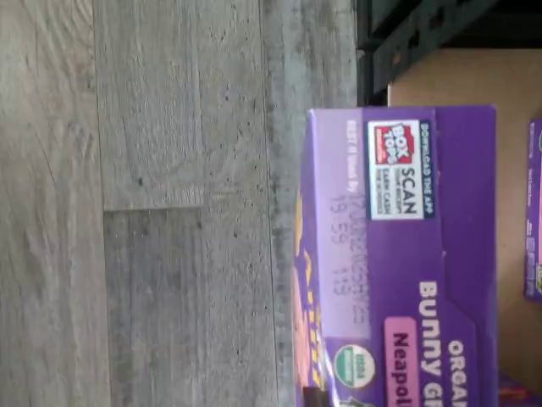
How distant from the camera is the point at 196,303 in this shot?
0.44 m

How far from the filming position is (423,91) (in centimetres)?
39.3

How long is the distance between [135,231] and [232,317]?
112mm

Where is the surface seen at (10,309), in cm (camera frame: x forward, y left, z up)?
(42.7, 22.2, -8.0)

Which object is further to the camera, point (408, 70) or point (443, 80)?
point (443, 80)

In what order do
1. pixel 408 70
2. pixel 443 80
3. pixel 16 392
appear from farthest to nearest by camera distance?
pixel 16 392
pixel 443 80
pixel 408 70

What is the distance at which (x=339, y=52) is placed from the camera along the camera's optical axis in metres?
0.46

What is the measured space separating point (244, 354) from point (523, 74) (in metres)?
0.32

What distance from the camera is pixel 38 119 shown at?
430 mm

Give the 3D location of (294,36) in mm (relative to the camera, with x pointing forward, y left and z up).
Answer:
(456, -14, 156)

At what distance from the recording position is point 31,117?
43.0 cm

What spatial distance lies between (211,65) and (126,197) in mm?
136

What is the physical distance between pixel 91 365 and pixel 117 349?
0.96 inches

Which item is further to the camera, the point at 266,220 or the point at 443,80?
the point at 266,220

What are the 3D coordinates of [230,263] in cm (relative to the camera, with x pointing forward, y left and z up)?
(44.8, 4.2, -4.4)

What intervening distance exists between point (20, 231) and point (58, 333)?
0.299 feet

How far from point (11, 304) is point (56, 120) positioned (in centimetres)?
15.7

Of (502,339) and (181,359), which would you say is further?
(181,359)

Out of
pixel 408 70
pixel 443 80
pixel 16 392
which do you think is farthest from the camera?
pixel 16 392

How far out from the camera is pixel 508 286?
0.40 meters

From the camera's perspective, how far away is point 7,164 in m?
0.43

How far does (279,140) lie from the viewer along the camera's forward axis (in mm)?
454

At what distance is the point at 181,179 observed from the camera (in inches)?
17.44
